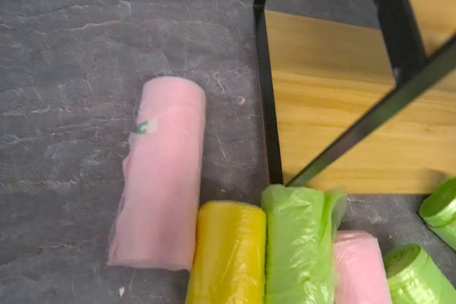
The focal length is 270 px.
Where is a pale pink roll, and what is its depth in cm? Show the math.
Location: (154, 230)
Edges: (123, 169), (200, 176)
Size in the image = sqrt((200 - 123)**2 + (176 - 169)**2) = 77 px
Real size ~ 5.4 cm
Depth = focal length * real size / size in the image = 270 * 5.4 / 77 = 18.9 cm
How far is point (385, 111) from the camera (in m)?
0.103
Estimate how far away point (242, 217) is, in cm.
19.0
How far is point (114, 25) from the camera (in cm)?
25.9
